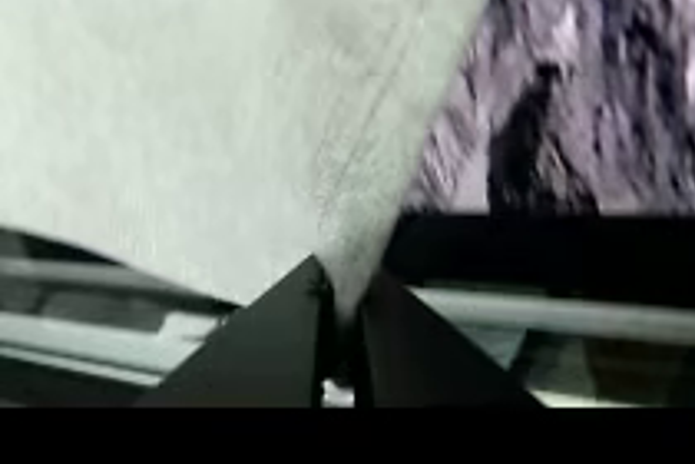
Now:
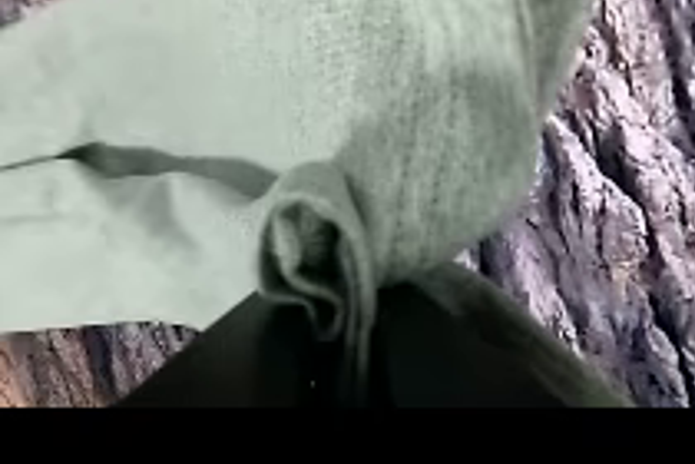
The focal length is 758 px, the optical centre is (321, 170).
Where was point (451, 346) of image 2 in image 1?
on the gripper
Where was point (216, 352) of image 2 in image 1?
on the gripper
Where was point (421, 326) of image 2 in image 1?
on the gripper
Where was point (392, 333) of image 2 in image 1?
on the gripper
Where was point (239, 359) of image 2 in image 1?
on the gripper
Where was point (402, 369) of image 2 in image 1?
on the gripper
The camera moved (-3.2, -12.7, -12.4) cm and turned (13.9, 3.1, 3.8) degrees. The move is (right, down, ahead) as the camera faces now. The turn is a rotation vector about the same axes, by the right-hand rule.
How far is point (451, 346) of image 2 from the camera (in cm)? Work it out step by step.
Match in image 1: it moves with the camera, so can't triangulate
Estimated depth ≈ 11.7 cm
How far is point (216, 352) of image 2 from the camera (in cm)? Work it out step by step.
Match in image 1: it moves with the camera, so can't triangulate
Estimated depth ≈ 11.4 cm
